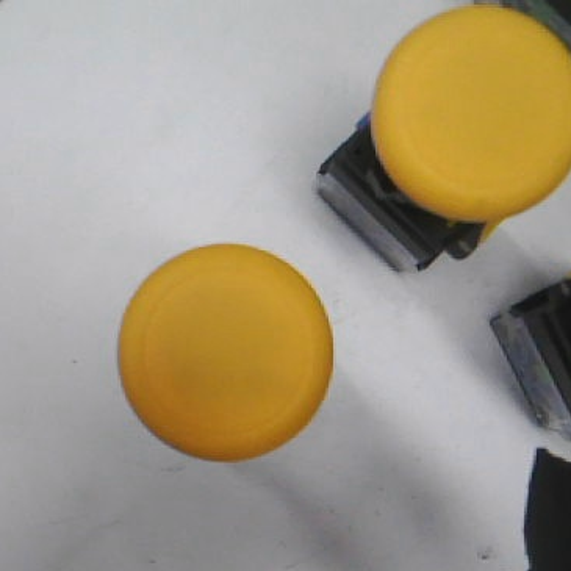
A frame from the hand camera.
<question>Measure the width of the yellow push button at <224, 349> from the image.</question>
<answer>Approx. 38 millimeters</answer>
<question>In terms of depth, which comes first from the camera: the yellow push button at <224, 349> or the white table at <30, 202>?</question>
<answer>The yellow push button</answer>
